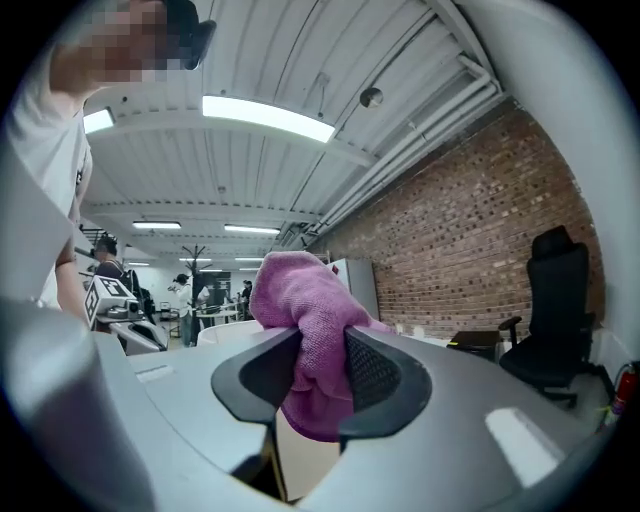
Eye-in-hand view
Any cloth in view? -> yes
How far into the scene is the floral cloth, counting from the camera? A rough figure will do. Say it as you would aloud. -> floral cloth not visible
